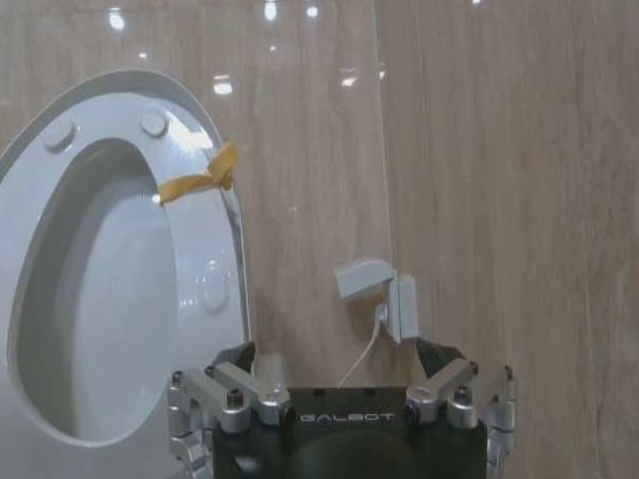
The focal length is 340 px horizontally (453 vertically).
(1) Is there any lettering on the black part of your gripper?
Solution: Yes, there is lettering on the black part of my gripper.
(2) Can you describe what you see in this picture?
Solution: I see a white toilet seat with a yellow strip tied around it, in front of a shiny beige-brown surface, with my gripper at the bottom.
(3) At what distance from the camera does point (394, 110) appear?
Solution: 735 mm
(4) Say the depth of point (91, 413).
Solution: 457 mm
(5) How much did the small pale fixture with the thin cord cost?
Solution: I can't tell its price.
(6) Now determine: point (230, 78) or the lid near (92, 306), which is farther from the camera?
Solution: point (230, 78)
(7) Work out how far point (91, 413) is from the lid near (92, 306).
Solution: 110 mm
